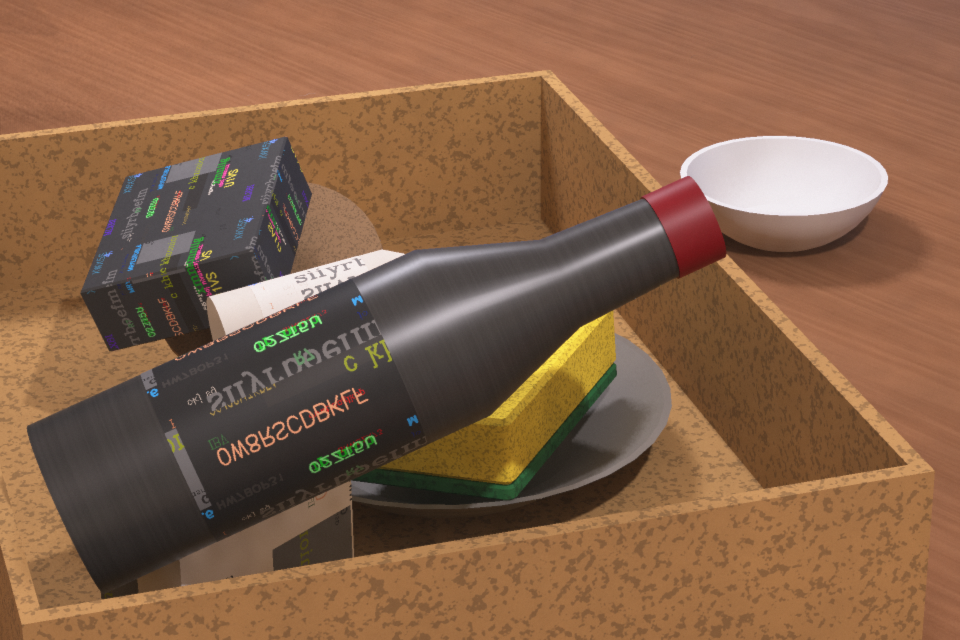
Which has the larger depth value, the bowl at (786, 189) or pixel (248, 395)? the bowl at (786, 189)
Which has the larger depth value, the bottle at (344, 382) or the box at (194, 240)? the box
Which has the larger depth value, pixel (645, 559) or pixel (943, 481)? pixel (943, 481)
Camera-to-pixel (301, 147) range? 1.155 metres
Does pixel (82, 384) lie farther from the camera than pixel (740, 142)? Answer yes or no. no
